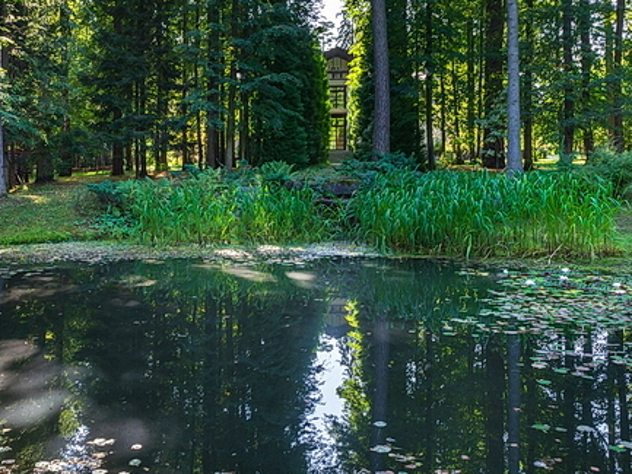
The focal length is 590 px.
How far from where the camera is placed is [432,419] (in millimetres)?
3733

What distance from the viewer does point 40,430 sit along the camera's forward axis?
3.36 m

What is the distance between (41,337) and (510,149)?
425 inches

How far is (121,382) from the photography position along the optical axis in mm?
4162

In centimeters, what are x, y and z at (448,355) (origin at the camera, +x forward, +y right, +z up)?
(492, 101, -89)

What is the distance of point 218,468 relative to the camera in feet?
10.00

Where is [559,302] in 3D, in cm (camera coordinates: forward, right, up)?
(651, 246, -62)

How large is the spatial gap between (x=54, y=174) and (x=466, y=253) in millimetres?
16464

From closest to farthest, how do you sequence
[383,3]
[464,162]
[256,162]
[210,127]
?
[383,3] < [210,127] < [256,162] < [464,162]

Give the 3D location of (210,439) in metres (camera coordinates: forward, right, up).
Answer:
(3.38, -0.60, -1.10)

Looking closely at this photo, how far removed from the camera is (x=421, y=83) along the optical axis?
1904 centimetres

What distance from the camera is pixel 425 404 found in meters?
3.95

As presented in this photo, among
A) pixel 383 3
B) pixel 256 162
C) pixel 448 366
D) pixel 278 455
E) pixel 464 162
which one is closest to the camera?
pixel 278 455

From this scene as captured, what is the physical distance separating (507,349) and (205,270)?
451cm

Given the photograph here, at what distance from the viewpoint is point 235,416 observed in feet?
12.2

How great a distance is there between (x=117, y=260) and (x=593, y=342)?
21.1 ft

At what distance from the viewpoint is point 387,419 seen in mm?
3716

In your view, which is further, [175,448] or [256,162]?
[256,162]

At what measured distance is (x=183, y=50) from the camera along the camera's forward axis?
15572 millimetres

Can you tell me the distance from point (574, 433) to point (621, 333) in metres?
2.26

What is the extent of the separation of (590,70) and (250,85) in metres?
9.06

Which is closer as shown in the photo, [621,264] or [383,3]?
[621,264]

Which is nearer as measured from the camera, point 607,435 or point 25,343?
point 607,435
